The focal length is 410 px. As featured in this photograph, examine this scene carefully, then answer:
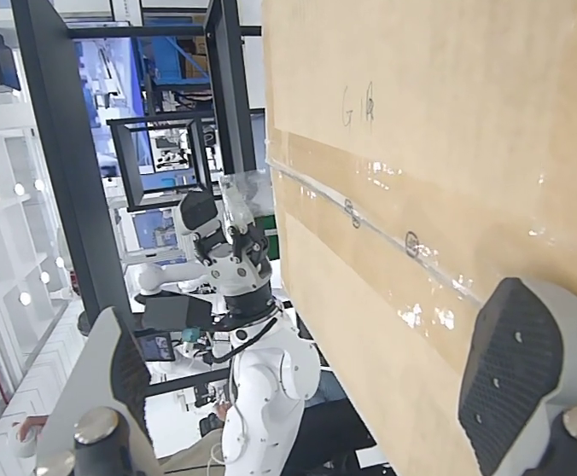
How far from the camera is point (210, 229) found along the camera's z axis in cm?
51.4

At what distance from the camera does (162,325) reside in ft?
1.37

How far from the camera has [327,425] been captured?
3.284 ft

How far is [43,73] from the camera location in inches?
29.76

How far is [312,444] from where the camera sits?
3.229 ft

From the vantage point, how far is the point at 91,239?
84.9 centimetres

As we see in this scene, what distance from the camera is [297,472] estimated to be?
3.156 feet
